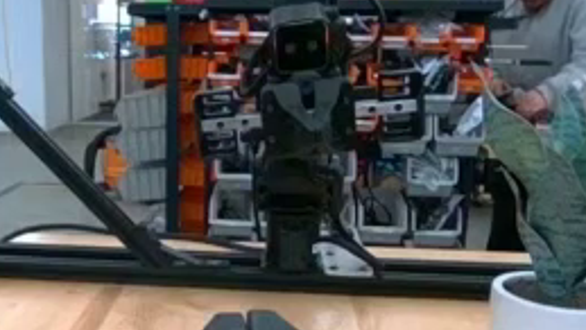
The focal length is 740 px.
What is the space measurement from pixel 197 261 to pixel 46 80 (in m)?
4.59

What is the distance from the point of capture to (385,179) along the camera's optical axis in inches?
98.22

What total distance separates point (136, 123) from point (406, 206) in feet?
3.75

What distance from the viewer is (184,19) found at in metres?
2.71

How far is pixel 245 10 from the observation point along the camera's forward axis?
2483 mm

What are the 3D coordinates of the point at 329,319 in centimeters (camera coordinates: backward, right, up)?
(-71.7, 3.3, -15.1)

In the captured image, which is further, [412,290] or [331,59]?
[412,290]

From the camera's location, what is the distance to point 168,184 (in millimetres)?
2780

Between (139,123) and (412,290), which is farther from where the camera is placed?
(139,123)

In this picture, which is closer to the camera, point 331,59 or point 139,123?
point 331,59

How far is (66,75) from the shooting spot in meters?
5.10

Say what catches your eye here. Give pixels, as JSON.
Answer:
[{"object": "person", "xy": [557, 14]}]

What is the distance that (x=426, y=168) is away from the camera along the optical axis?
95.94 inches

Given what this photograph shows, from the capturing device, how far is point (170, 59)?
2.75 m

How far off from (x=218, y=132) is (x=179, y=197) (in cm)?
220.7

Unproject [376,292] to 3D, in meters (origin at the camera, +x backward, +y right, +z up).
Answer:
(-0.790, 0.085, -0.136)

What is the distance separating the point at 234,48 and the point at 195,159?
0.45 meters

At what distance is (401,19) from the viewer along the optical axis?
2.42 metres
